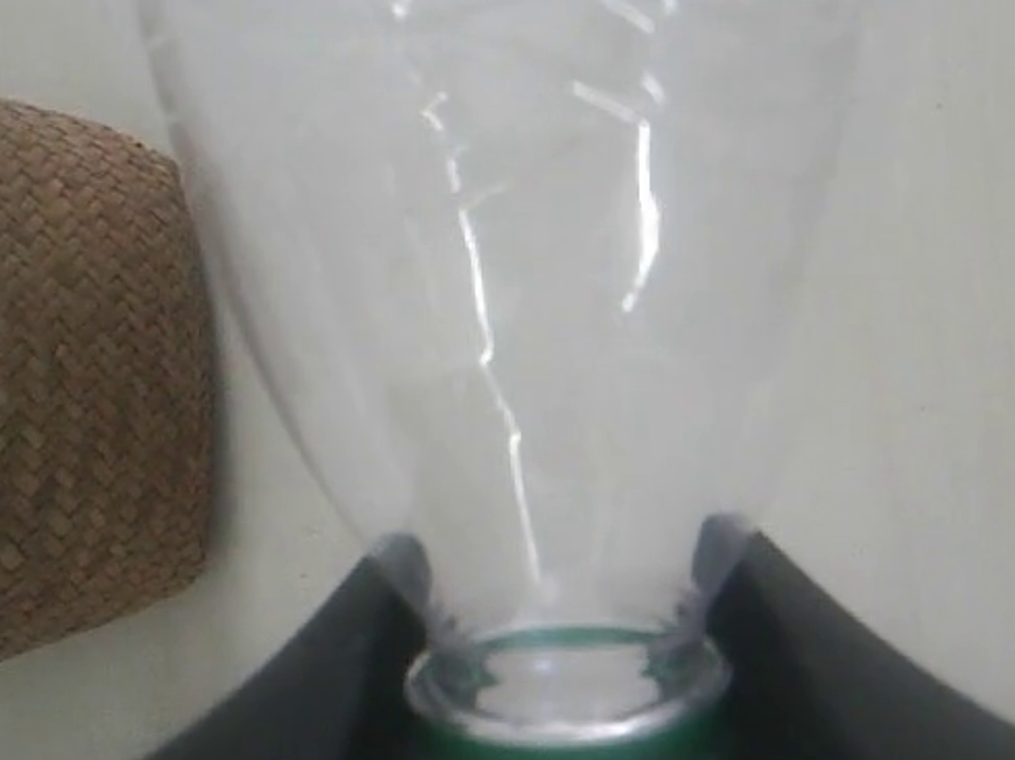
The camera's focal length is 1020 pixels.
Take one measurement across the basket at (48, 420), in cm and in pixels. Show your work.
Real size ≈ 18.0 cm
Opposite edges: (48, 113), (48, 640)
Apparent size = 640 - 113 = 527 px
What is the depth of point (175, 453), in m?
0.359
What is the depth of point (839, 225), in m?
0.261
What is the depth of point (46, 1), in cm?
44.0
